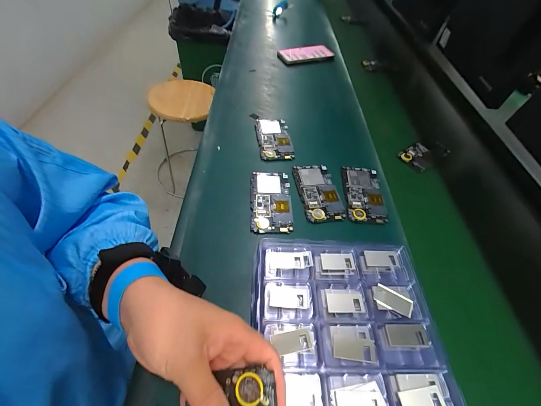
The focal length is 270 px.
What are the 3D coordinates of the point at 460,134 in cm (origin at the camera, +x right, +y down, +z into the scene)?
(49.3, -17.8, 70.2)

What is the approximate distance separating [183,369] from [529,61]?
84.5 cm

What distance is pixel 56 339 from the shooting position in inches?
7.86

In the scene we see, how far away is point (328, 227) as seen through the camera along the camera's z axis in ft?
1.414

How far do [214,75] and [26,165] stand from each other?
127.9 centimetres

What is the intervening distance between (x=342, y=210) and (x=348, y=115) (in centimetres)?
26.6

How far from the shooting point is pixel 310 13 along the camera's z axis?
81.2 centimetres

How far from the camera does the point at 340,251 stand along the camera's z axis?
1.192 ft

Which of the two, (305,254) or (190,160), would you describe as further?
(190,160)

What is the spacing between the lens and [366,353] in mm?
286

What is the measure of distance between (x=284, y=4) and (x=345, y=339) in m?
1.162

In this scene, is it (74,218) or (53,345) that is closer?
(53,345)

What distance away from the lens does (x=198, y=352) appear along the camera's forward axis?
0.184 meters

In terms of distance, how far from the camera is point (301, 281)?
333 millimetres

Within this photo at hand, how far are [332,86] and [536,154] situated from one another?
50.5cm

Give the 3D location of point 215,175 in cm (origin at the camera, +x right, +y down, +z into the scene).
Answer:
(-9.9, -5.1, 49.0)

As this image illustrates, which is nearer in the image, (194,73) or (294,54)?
(294,54)

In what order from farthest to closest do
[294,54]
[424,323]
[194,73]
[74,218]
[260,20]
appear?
1. [194,73]
2. [260,20]
3. [294,54]
4. [424,323]
5. [74,218]

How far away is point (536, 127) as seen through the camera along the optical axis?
23.22 inches

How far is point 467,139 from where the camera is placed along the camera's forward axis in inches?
27.38

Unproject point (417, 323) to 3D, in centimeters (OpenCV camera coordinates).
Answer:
(16.8, 13.8, 30.8)

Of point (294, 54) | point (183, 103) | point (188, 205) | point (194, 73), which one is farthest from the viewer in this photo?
point (194, 73)

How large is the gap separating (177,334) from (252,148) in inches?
15.91
